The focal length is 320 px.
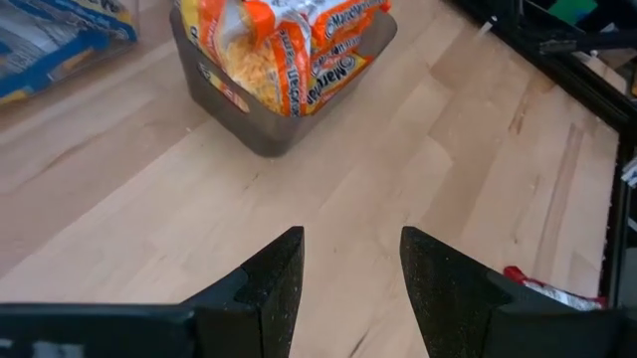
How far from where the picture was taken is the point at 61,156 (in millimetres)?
261

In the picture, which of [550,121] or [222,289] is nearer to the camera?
[222,289]

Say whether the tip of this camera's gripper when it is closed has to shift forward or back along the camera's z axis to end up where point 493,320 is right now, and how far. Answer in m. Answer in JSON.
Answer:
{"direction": "back", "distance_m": 0.053}

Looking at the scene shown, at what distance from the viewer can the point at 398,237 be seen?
13.05 inches

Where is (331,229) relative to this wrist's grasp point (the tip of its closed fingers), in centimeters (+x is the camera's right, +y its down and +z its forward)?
(0.0, 2.6, 20.3)

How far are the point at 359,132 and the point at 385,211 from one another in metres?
0.10

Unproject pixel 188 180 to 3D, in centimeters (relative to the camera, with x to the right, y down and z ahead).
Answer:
(-11.9, -0.2, 28.7)

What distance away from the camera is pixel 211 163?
0.986 feet

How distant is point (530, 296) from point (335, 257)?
0.25 meters

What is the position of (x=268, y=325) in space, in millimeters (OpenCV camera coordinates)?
(-11, 29, 64)

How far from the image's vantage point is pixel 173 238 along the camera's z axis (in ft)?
0.87

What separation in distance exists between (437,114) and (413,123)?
0.05 metres

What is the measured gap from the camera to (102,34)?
0.28m

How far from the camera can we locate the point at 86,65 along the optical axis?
0.29 metres

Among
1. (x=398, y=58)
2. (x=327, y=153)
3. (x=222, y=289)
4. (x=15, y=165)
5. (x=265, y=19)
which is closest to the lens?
(x=222, y=289)

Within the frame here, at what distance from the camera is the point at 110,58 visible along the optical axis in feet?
1.02

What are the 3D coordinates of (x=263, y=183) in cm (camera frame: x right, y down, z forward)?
(-5.6, 0.1, 30.9)

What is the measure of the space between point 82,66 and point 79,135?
0.07 meters

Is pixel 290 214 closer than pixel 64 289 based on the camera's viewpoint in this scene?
No

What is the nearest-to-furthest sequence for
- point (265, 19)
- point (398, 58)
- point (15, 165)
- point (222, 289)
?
point (222, 289)
point (265, 19)
point (15, 165)
point (398, 58)

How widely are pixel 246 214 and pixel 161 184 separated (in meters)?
0.08

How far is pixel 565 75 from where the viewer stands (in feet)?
1.80

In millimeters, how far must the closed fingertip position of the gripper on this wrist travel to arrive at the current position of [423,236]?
25

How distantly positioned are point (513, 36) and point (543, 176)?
0.26m

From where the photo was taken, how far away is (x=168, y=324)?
0.116ft

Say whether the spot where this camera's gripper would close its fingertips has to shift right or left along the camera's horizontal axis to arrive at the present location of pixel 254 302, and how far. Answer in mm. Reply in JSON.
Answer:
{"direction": "left", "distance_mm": 22}

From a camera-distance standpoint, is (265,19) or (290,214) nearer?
(265,19)
